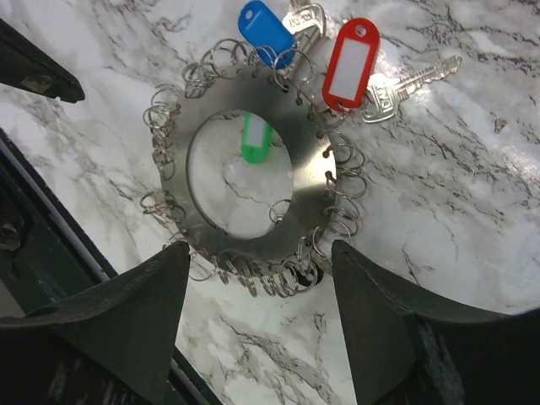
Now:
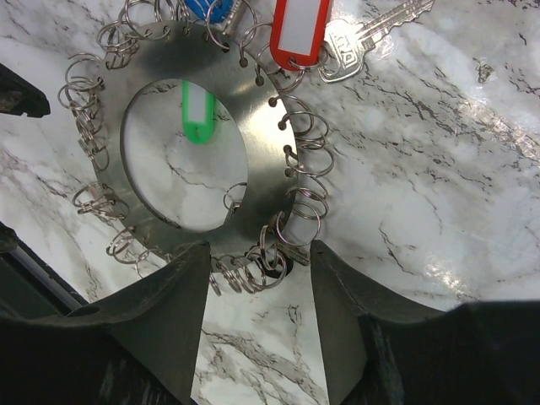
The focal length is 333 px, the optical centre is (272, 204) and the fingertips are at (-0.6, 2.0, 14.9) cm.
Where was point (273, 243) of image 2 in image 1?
[307, 254]
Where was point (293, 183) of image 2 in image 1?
[330, 203]
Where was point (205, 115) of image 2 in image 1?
[261, 141]
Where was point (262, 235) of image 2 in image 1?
[300, 246]
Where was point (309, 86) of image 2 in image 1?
[351, 124]
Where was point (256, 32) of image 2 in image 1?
[311, 79]
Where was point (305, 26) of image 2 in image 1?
[352, 77]
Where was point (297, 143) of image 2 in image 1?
[337, 170]
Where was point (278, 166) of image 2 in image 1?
[319, 188]
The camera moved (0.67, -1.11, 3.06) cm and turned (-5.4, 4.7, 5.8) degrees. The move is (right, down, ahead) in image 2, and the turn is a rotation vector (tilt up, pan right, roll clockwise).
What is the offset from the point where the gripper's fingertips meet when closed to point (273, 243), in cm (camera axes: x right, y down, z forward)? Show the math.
Same point in image 1: (307, 254)
Lens distortion: small
With the camera's turn undone = (307, 254) rotated by (5.4, -4.7, -5.8) degrees = (283, 220)
Parallax in y = 220 - 243 = -23 px
Pixels from centre = 220 - 204 = 16 px
Depth = (focal length * move down - pixels from centre * move ahead) / parallax = (333 * (-1.11) - 16 * 3.06) / (-23) = (-369.63 - 48.96) / (-23) = -418.59 / (-23) = 18.2 cm
Right of the camera = (x - centre x) * depth / focal length = (273 - 272) * 18.2 / 333 = 0.1 cm
Down from the camera = (y - centre y) * depth / focal length = (243 - 204) * 18.2 / 333 = 2.1 cm
Offset = (right, down, depth) - fingertips = (0.1, 2.1, 18.2) - (-0.6, 2.0, 14.9) = (0.7, 0.1, 3.3) cm
Between the fingers? no
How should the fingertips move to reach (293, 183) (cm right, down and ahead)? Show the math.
Same point in image 1: (330, 203)
Lens distortion: small
With the camera's turn undone = (330, 203) rotated by (5.4, -4.7, -5.8) degrees = (300, 167)
Parallax in y = 167 - 183 = -16 px
Pixels from centre = 167 - 204 = -37 px
Depth = (focal length * move down - pixels from centre * move ahead) / parallax = (333 * (-1.11) - (-37) * 3.06) / (-16) = (-369.63 - (-113.22)) / (-16) = -256.41 / (-16) = 16.0 cm
Right of the camera = (x - centre x) * depth / focal length = (293 - 272) * 16.0 / 333 = 1.0 cm
Down from the camera = (y - centre y) * depth / focal length = (183 - 204) * 16.0 / 333 = -1.0 cm
Offset = (right, down, depth) - fingertips = (1.0, -1.0, 16.0) - (-0.6, 2.0, 14.9) = (1.6, -3.0, 1.1) cm
Between the fingers? no
